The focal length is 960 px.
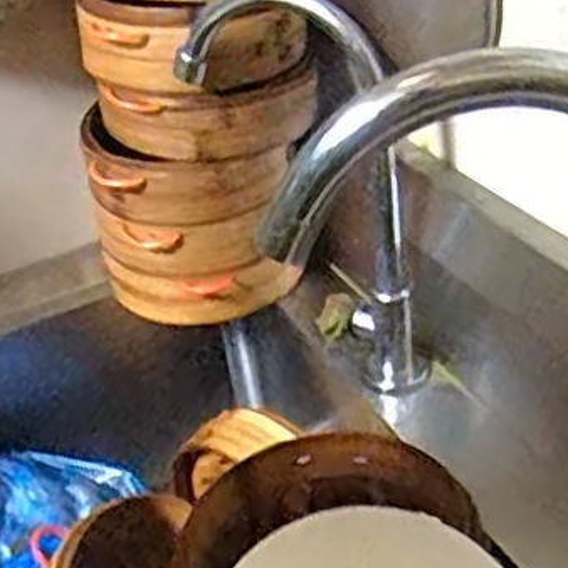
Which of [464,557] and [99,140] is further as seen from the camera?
[99,140]

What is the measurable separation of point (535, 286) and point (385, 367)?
0.17 m

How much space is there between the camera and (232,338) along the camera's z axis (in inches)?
37.95

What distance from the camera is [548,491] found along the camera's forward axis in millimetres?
647

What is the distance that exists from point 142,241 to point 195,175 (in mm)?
78

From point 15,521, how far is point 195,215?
297 mm

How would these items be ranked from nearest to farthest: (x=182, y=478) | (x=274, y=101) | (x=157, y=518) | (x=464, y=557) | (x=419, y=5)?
(x=464, y=557), (x=419, y=5), (x=274, y=101), (x=157, y=518), (x=182, y=478)

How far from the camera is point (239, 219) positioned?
765 millimetres

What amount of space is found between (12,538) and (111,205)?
0.926 ft

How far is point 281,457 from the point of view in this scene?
66.3cm

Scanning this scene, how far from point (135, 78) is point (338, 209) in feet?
0.71

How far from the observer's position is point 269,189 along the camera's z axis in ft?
2.52

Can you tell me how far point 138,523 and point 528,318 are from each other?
0.38 m

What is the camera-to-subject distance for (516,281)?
1.997 ft

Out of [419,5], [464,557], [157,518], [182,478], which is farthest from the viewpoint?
[182,478]

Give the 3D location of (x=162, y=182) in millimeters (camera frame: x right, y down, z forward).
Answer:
(-93, -78, 737)

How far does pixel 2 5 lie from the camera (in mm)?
725

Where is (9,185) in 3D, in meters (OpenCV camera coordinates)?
(-0.251, -0.091, 0.892)

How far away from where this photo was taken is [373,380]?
0.73m

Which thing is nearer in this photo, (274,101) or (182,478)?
(274,101)

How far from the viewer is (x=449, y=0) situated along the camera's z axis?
586 mm

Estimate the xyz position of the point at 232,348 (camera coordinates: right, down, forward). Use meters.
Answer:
(-0.050, 0.062, 0.971)
